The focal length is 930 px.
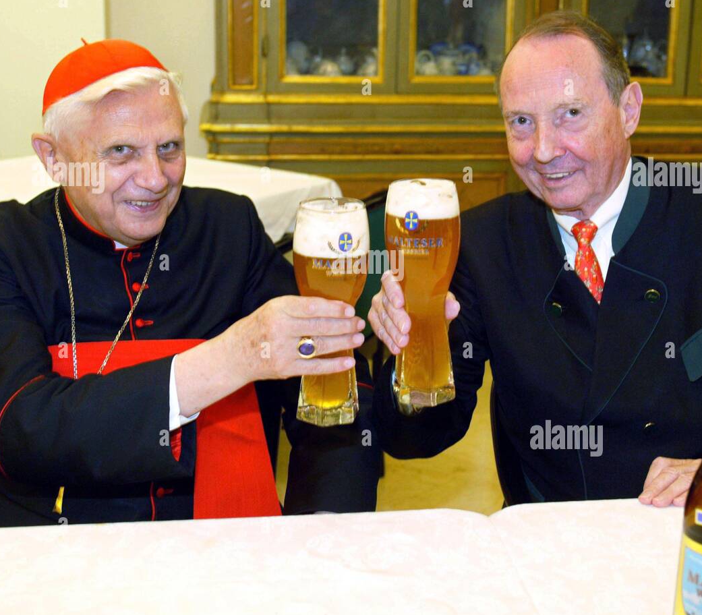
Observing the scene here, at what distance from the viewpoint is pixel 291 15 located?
4308 millimetres

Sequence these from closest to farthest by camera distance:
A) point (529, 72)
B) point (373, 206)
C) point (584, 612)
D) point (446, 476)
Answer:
point (584, 612), point (529, 72), point (373, 206), point (446, 476)

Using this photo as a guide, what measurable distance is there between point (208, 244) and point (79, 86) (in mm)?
383

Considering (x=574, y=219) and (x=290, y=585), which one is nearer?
(x=290, y=585)

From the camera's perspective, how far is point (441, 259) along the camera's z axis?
4.21 ft

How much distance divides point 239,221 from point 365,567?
0.93 m

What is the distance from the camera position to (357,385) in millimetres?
1676

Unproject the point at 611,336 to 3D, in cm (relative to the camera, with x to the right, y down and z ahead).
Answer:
(44, 5, 155)

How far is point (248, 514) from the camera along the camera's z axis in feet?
5.17

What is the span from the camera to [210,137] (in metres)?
4.30

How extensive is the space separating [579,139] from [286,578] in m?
0.93

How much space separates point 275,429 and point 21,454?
0.55m

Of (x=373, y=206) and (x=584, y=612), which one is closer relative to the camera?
(x=584, y=612)

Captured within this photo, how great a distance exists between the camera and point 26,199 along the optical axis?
107 inches

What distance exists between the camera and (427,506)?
2852mm

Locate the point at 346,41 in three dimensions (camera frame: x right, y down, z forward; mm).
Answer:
(-19, -1264, 4379)

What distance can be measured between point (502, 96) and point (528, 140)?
98mm

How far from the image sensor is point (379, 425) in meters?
1.55

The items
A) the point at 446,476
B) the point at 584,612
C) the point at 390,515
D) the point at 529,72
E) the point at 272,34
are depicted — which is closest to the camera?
the point at 584,612

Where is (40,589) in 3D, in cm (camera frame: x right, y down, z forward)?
(-32, 29, 97)

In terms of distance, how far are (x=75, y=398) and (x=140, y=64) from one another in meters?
0.58

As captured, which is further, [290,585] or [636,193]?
[636,193]

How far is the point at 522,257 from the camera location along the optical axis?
1667mm
